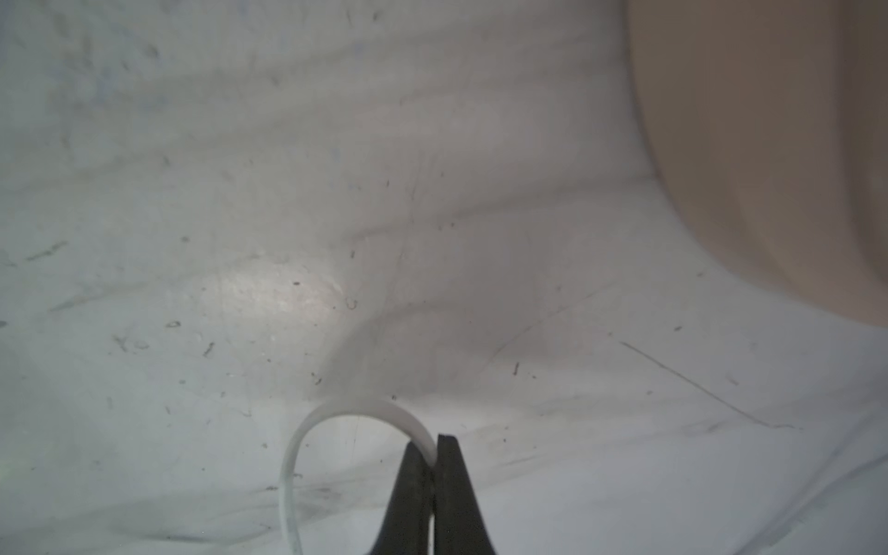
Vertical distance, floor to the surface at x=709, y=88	1.6 centimeters.
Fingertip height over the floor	2.0 centimeters.
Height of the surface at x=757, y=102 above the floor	1.8 centimeters.
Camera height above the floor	9.2 centimeters.
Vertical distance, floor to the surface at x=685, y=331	0.0 centimeters.
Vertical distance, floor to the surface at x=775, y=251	1.7 centimeters.
